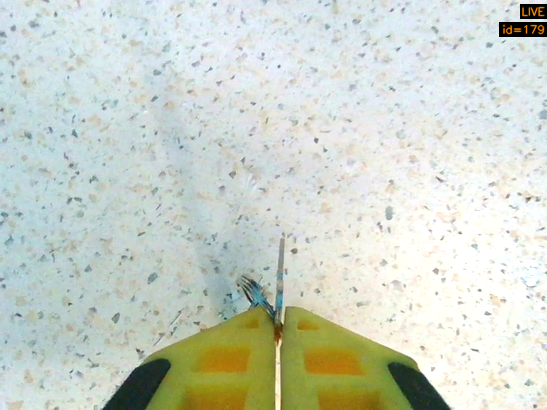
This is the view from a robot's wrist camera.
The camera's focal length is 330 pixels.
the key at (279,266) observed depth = 5.0 inches.
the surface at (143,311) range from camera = 4.8 inches.
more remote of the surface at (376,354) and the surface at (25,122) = The surface at (25,122).
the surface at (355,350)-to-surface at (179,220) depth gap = 2.3 inches.
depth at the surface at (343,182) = 5.3 inches.
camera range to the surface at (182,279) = 4.9 inches.
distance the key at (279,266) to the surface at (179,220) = 1.7 inches.
